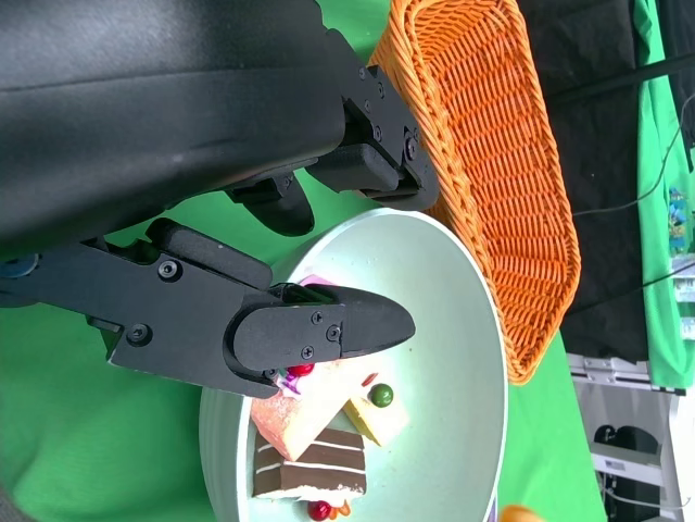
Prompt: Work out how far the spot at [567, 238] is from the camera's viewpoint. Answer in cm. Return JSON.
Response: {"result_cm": 42.3}

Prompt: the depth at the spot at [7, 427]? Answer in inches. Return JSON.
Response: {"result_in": 6.8}

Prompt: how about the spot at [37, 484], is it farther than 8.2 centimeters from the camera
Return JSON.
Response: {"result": true}

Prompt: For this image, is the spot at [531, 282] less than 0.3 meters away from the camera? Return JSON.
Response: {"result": false}

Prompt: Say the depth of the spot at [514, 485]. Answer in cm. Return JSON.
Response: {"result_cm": 47.4}

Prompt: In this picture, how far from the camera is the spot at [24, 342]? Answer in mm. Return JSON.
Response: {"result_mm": 178}

